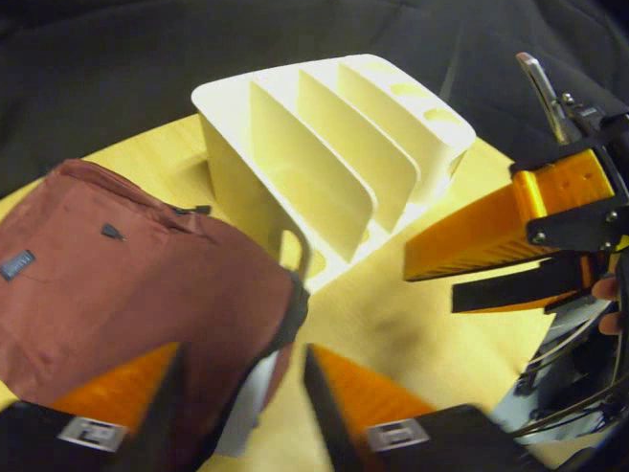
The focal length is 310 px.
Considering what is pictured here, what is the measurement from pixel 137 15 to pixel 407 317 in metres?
0.600

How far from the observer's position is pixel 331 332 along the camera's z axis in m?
0.330

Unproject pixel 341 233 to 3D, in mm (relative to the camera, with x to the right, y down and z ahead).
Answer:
(33, -4, 367)

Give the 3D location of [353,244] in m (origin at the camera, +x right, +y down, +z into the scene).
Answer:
(0.047, 0.011, 0.357)

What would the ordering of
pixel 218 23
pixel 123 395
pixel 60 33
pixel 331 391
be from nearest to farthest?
pixel 123 395, pixel 331 391, pixel 60 33, pixel 218 23

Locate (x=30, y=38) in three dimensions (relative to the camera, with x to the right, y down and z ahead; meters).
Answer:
(-0.347, -0.311, 0.183)

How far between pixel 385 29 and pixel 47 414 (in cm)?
96.9

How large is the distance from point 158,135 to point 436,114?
51.9 centimetres

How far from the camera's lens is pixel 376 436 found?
0.234ft

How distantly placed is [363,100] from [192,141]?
32.0 centimetres

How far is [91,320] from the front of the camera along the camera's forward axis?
0.813 feet

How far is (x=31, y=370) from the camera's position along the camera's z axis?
0.591ft

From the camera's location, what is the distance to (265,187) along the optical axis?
0.864 ft

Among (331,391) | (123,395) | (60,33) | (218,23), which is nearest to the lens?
(123,395)

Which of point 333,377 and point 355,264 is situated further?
point 355,264

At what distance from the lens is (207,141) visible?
1.080 feet

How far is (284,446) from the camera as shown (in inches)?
9.85

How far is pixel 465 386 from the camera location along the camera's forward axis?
1.031 feet

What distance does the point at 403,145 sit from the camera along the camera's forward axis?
1.443 feet

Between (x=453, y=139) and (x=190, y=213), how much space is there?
0.388m

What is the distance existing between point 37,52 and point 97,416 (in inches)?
19.33

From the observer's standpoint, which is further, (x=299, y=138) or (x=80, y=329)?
(x=299, y=138)
